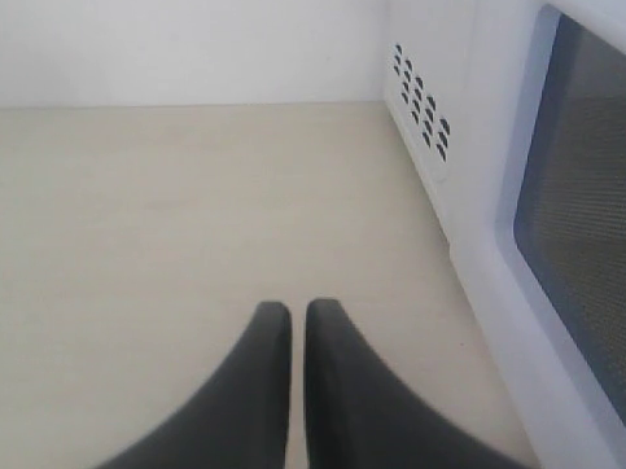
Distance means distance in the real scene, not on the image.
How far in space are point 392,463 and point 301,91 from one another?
24.07 inches

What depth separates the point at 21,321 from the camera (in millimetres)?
396

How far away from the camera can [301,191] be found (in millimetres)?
529

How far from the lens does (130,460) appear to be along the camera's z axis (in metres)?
0.065

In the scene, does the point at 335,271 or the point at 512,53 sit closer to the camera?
the point at 512,53

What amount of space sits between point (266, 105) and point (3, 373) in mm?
394

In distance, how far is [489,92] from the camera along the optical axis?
1.160 feet

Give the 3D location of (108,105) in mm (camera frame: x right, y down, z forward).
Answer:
(-210, -132, 646)

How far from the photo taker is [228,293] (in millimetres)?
420

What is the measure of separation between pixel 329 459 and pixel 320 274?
0.361 m

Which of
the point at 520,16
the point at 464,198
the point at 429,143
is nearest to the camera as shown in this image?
the point at 520,16

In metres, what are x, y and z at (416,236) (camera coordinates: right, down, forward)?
(0.077, 0.001, 0.477)

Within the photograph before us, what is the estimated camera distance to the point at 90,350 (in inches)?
14.82

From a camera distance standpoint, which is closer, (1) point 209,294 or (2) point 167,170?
(1) point 209,294

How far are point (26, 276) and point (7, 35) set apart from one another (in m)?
0.287

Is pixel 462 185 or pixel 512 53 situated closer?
pixel 512 53

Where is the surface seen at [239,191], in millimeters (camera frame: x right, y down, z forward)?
(-61, -36, 527)

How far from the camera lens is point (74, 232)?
0.475 metres

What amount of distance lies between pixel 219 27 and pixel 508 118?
1.157 ft

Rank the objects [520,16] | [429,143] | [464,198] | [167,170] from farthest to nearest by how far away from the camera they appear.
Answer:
[167,170], [429,143], [464,198], [520,16]

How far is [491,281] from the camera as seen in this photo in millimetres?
380

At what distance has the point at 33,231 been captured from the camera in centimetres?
47.5

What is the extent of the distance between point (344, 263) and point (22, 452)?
0.226m
